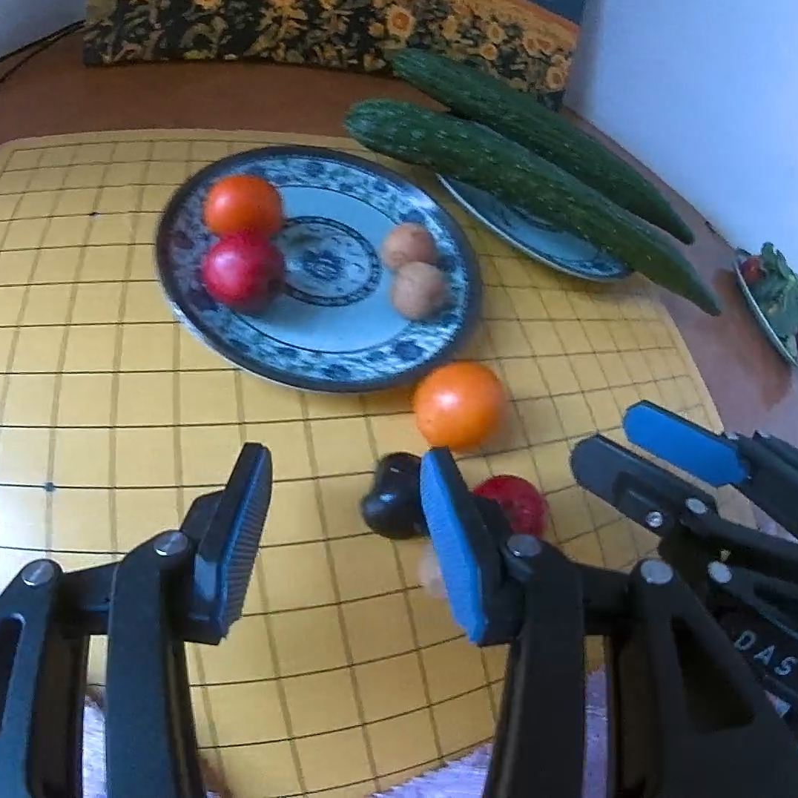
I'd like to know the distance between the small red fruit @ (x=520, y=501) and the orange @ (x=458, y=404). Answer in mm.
40 mm
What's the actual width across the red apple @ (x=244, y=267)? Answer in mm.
29 mm
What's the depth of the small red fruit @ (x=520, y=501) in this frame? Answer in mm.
137 mm
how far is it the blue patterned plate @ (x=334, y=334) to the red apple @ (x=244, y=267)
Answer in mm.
48 mm
